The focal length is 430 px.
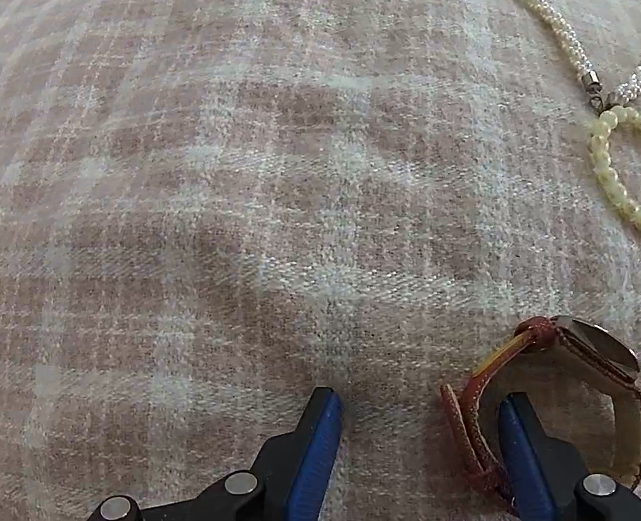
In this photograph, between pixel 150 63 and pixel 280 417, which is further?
pixel 150 63

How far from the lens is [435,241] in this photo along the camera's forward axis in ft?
0.424

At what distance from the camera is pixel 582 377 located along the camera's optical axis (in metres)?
0.107

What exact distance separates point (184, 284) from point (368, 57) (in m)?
0.107

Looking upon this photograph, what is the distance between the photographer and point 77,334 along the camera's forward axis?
0.406ft

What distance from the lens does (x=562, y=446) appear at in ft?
0.258

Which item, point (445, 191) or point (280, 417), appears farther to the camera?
point (445, 191)

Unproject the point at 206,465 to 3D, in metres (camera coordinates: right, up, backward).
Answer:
(-0.034, -0.056, -0.109)

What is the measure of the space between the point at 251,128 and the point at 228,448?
0.103m

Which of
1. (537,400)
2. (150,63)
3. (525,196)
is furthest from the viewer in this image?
(150,63)

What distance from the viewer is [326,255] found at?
0.422 ft

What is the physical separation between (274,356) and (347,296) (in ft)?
0.089

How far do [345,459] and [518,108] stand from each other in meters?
0.137

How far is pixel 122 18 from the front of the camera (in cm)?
17.6

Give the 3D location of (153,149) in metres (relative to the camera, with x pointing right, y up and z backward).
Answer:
(-0.061, 0.040, -0.145)

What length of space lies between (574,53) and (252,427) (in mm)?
196

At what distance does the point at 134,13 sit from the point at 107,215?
11.5 centimetres

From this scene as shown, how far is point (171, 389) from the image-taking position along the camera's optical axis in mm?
117

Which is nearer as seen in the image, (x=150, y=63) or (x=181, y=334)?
(x=181, y=334)

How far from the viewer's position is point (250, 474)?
8.1 cm

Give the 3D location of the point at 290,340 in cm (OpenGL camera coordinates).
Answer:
(-0.9, -2.2, -12.1)

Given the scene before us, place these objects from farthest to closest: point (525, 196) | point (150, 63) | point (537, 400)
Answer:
point (150, 63) > point (525, 196) > point (537, 400)

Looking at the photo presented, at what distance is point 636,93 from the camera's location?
0.148 meters
